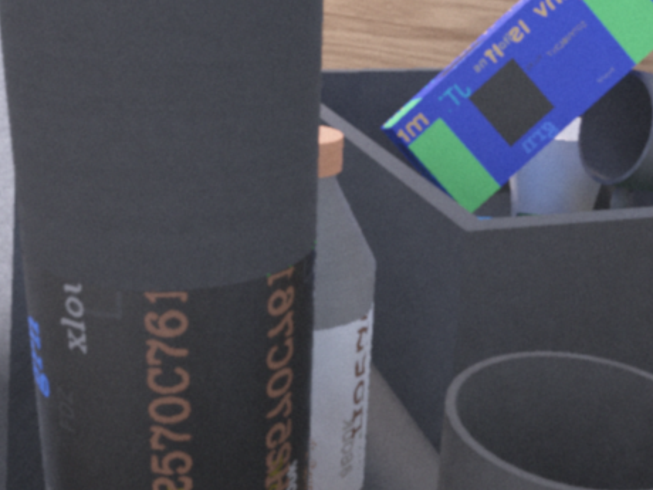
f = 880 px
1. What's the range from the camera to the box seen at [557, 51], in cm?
52.9 cm
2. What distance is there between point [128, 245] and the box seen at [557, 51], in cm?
37.5 cm
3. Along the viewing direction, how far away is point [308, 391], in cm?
28.1 cm
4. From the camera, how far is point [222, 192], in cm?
22.6 cm
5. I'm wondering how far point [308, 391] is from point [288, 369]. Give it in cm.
2.2 cm
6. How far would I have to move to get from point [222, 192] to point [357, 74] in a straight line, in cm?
54.8 cm
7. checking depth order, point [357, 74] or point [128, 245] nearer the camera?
Point [128, 245]
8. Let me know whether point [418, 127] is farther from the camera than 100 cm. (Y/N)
N
